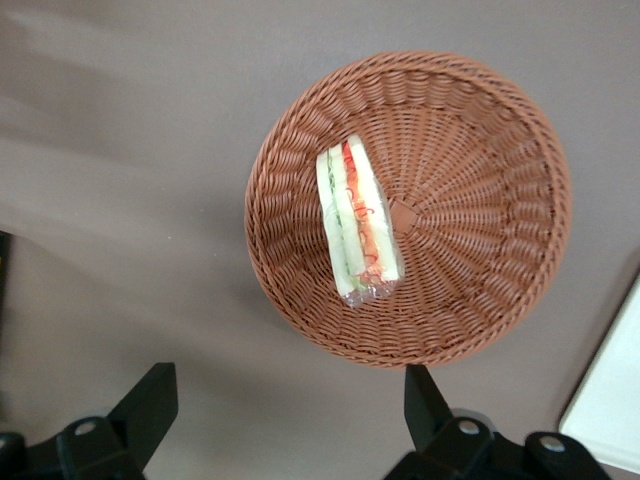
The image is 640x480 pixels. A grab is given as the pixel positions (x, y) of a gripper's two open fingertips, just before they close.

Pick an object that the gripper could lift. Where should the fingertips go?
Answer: [[316, 249], [405, 231]]

